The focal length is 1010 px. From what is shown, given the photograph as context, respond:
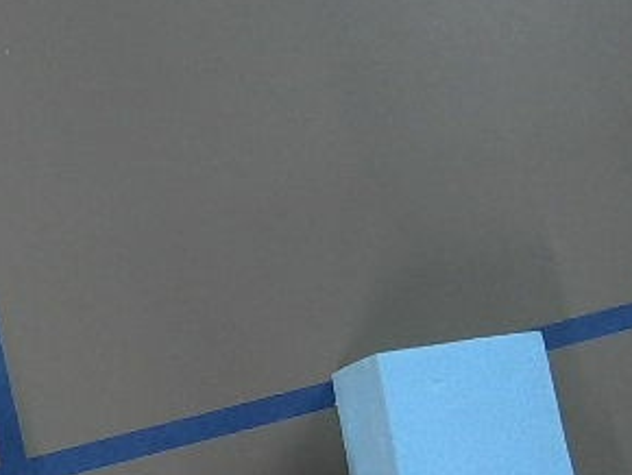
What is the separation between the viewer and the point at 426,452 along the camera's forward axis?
0.34 m

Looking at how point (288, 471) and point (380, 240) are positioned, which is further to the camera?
point (380, 240)

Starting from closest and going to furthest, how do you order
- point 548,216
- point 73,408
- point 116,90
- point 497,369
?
point 497,369 < point 73,408 < point 116,90 < point 548,216

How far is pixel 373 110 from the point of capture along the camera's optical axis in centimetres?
42.4

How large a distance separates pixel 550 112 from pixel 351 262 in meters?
0.11

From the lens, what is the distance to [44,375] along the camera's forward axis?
372 millimetres

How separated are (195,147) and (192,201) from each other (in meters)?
0.02

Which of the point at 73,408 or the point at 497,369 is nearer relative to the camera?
the point at 497,369

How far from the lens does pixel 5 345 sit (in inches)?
14.61

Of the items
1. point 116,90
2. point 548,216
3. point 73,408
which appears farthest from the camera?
point 548,216

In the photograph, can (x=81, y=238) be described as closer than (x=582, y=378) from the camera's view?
Yes

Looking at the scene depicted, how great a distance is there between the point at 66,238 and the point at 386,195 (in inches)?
5.12

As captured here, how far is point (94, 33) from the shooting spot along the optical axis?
1.328ft

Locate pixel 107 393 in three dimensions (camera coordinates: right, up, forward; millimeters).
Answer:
(-79, -59, 376)

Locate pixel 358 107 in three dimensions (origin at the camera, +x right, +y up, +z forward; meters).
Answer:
(0.017, 0.053, 0.422)

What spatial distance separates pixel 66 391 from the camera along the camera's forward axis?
0.37 meters

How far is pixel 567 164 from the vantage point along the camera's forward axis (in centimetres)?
43.7

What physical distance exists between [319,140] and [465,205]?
0.214 feet

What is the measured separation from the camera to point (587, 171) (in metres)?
0.44

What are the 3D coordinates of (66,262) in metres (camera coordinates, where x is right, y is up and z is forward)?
(-0.096, -0.010, 0.383)

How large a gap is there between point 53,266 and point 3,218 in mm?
27

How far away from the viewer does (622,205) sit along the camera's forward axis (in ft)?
1.44

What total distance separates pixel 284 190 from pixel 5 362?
0.13 metres
